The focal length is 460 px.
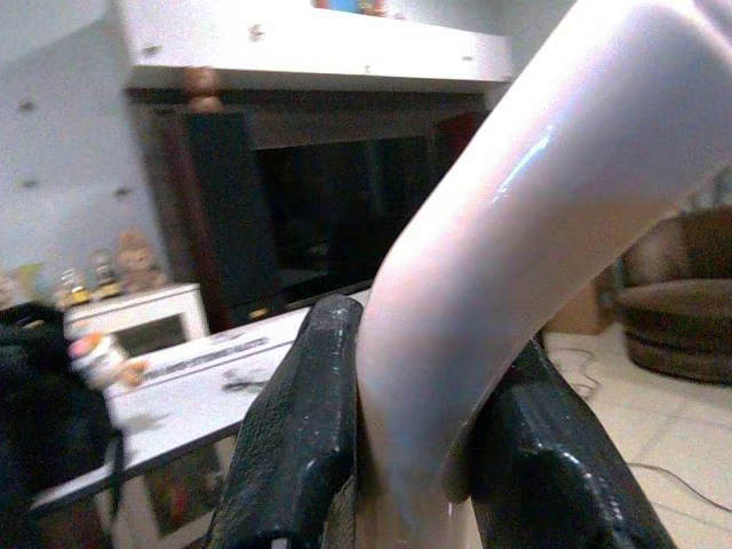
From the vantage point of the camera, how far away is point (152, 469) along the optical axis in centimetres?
73.6

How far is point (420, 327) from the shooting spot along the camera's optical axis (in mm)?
62

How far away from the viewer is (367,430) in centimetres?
6.8

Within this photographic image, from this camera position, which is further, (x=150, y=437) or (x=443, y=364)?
(x=150, y=437)

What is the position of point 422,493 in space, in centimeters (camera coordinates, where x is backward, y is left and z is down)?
(-6.9, -0.9, 3.4)

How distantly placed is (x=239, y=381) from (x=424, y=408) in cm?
101.5

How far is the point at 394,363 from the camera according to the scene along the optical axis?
0.064 meters

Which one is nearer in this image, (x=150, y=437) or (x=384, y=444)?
(x=384, y=444)

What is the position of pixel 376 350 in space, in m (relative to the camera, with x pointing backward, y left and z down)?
(-0.066, -0.002, 0.012)

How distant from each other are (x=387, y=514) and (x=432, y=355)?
0.029 m

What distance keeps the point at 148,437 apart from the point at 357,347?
0.903m

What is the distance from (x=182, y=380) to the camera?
107.3cm

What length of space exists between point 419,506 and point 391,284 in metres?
0.034

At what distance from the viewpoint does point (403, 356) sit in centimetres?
6.3

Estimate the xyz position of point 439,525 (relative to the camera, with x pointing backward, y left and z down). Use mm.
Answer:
(-73, -12, 41)

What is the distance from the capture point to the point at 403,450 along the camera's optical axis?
2.63 inches

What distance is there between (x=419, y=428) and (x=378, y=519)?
20 millimetres

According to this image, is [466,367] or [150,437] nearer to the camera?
[466,367]

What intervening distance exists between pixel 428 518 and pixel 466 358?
29mm

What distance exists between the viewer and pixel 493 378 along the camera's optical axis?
0.063 metres

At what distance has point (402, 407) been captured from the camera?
0.065 m
